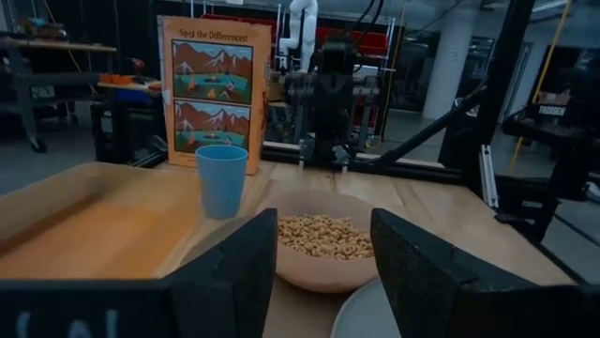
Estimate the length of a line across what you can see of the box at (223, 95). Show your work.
Physical span ≈ 20.5 cm
Opposite edges: (168, 92), (266, 98)
Span in pixels = sqrt((266 - 168)^2 + (98 - 92)^2) = 98 px
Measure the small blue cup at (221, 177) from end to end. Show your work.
Physical span ≈ 11.9 cm
Opposite edges: (221, 145), (221, 218)
Span in pixels = 218 - 145 = 73 px
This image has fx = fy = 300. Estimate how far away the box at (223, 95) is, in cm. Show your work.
Distance = focal length * physical span / span in pixels = 300 * 20.5 / 98 = 62.8 cm
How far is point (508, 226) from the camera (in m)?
0.560
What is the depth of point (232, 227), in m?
0.453
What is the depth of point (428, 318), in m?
0.069
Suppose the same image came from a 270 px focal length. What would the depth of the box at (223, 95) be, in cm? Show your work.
Distance = focal length * physical span / span in pixels = 270 * 20.5 / 98 = 56.5 cm
